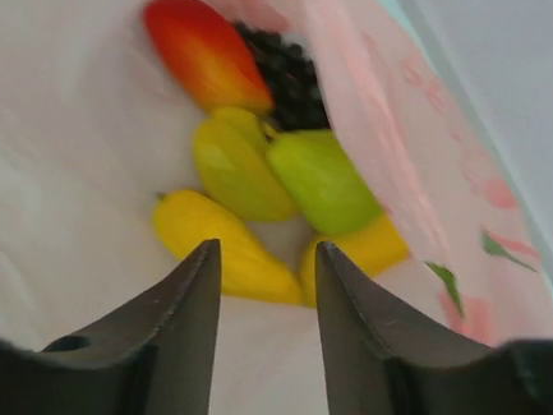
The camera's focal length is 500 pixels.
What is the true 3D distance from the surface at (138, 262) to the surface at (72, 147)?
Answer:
around 92 mm
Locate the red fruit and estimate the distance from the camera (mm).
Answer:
(199, 51), 359 mm
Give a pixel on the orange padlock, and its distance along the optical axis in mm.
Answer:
There isn't an orange padlock in this view.
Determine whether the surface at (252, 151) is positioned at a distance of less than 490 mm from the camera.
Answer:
yes
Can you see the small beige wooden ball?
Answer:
no
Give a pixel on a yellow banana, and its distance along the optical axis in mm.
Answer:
(197, 218), 342 mm
